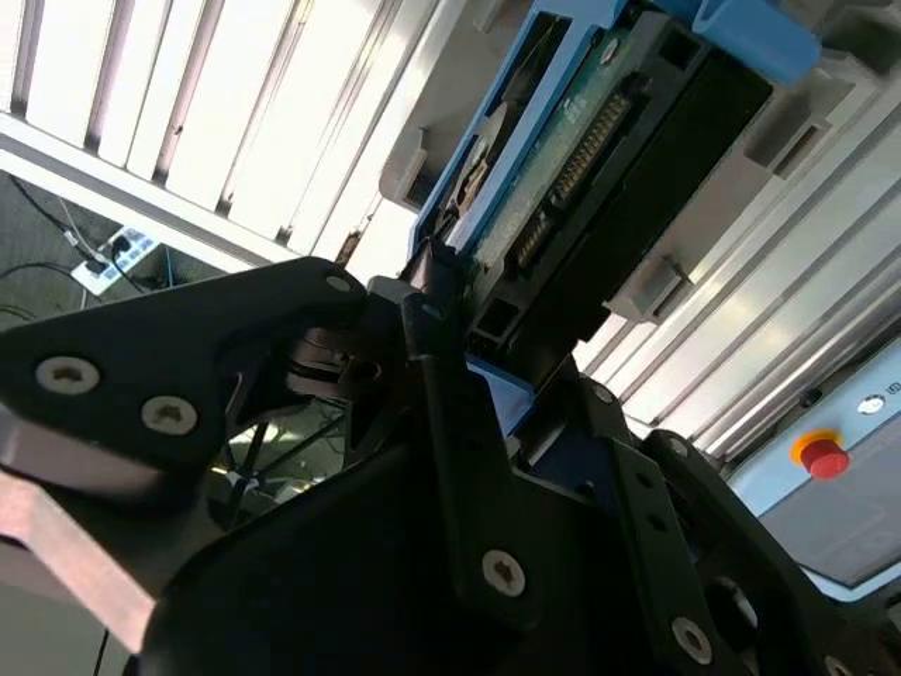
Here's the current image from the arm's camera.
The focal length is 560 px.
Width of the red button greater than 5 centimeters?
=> Nope.
